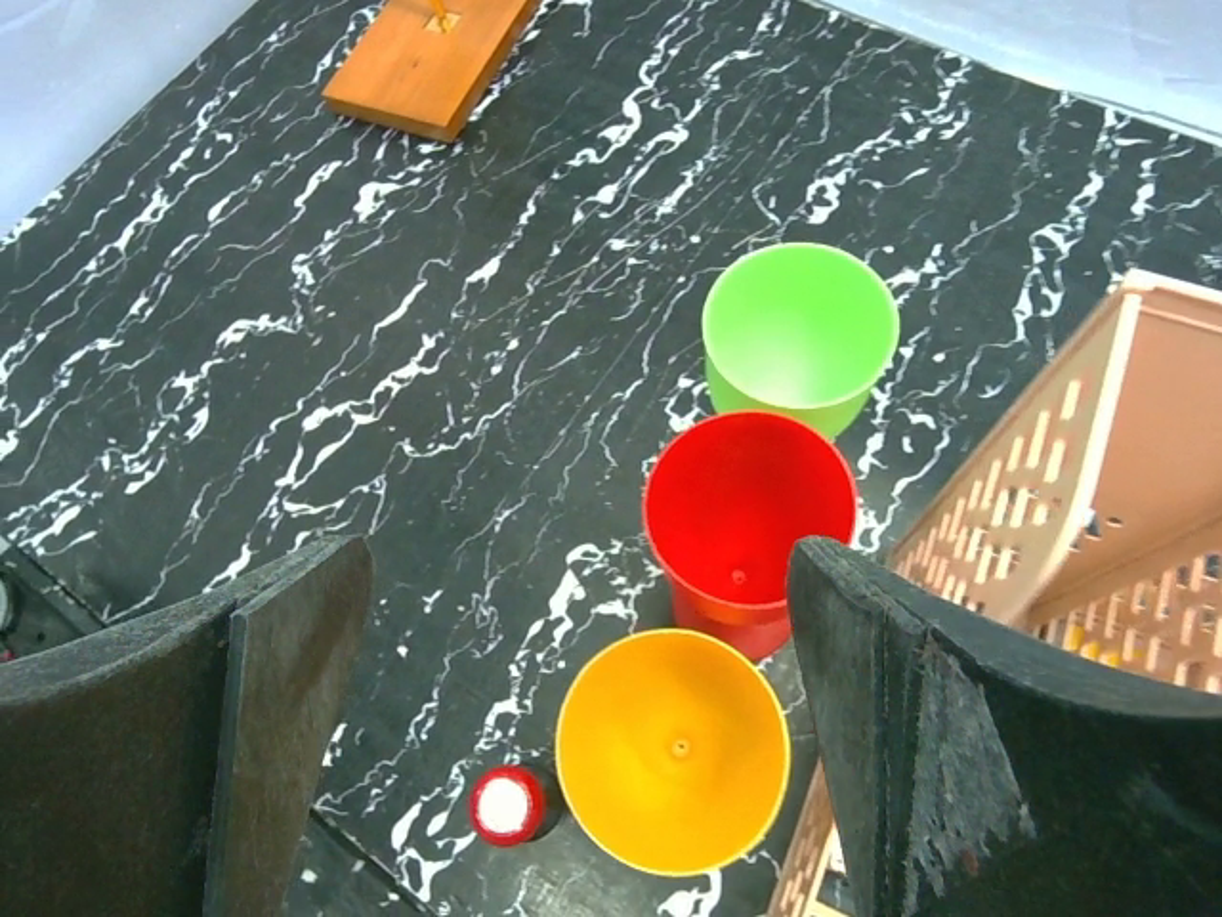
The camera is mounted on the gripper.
Edge to edge, how wide is the small red-rimmed cap seen at (506, 801)? Write numbers in words. -> Three centimetres.
Does a 12 centimetres opening suffice to grasp the yellow bowl seen at (673, 734) across its width? Write 1 for yes and 0 for no. -> 1
Need to know the nearer one: the small red-rimmed cap seen at (506, 801) or the basket seen at (1075, 530). -> The basket.
